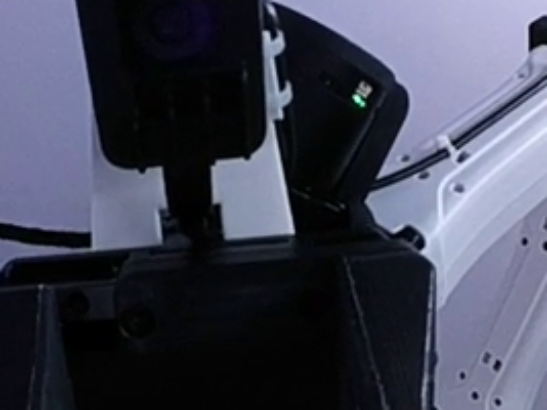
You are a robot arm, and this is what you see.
Distance of the spot at pixel (x=320, y=347) from the lens? Reply in plain English.
I'd estimate 0.163 m.

whats closer to the camera the spot at pixel (x=54, y=382) or the spot at pixel (x=27, y=97)
Reply in plain English.
The spot at pixel (x=54, y=382).

what depth is the spot at pixel (x=488, y=124) at
Reply in plain English.
The camera is 0.352 m from the spot at pixel (x=488, y=124).

distance from camera to the spot at pixel (x=177, y=294)? Reply in plain English.
Depth: 0.155 m.

